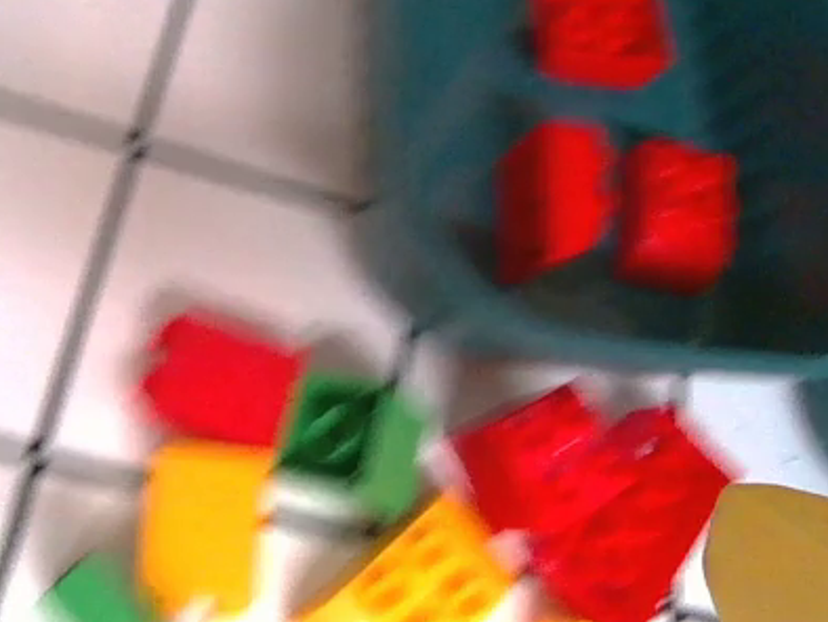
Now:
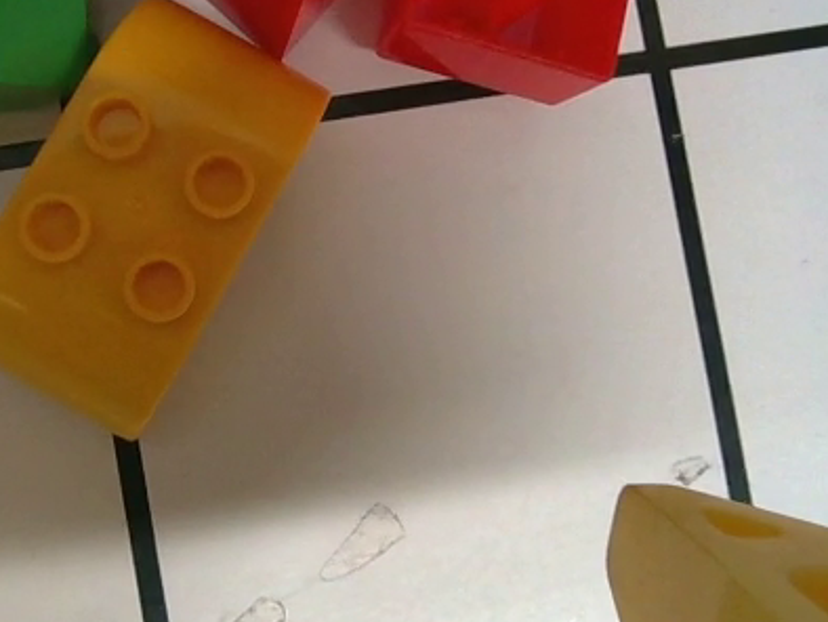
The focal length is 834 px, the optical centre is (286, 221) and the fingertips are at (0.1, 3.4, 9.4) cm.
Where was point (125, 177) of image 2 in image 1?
[426, 578]
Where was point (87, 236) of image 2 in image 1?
[394, 600]
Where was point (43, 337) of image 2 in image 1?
out of view
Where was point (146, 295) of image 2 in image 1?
out of view
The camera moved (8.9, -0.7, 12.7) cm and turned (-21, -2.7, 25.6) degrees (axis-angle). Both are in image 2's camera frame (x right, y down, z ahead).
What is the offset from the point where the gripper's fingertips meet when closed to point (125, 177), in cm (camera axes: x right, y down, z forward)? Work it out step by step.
Same point in image 1: (426, 578)
Lens distortion: small
Without the rotation = (426, 578) rotated by (21, 2.7, -25.6) degrees = (523, 168)
Parallax in x = 523 - 125 = 398 px
Pixels from centre = 523 - 286 = 237 px
Depth = (focal length * move right - pixels from centre * move ahead) / parallax = (834 * 8.9 - 237 * 12.7) / 398 = (7422.6 - 3009.9) / 398 = 4412.7 / 398 = 11.1 cm
Right of the camera = (x - centre x) * depth / focal length = (125 - 286) * 11.1 / 834 = -2.1 cm
Down from the camera = (y - centre y) * depth / focal length = (177 - 221) * 11.1 / 834 = -0.6 cm
From the fingertips = (right, down, depth) - fingertips = (-2.1, -0.6, 11.1) - (0.1, 3.4, 9.4) = (-2.2, -4.0, 1.7) cm
Would the fingertips close on that exact spot? no
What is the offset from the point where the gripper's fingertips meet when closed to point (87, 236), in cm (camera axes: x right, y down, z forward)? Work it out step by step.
Same point in image 1: (394, 600)
Lens distortion: small
Without the rotation = (394, 600) rotated by (21, 2.7, -25.6) degrees = (502, 198)
Parallax in x = 502 - 87 = 415 px
Pixels from centre = 502 - 286 = 216 px
Depth = (focal length * move right - pixels from centre * move ahead) / parallax = (834 * 8.9 - 216 * 12.7) / 415 = (7422.6 - 2743.2) / 415 = 4679.4 / 415 = 11.3 cm
Right of the camera = (x - centre x) * depth / focal length = (87 - 286) * 11.3 / 834 = -2.7 cm
Down from the camera = (y - centre y) * depth / focal length = (236 - 221) * 11.3 / 834 = 0.2 cm
From the fingertips = (right, down, depth) - fingertips = (-2.7, 0.2, 11.3) - (0.1, 3.4, 9.4) = (-2.8, -3.2, 1.9) cm
Would the fingertips close on that exact spot? no
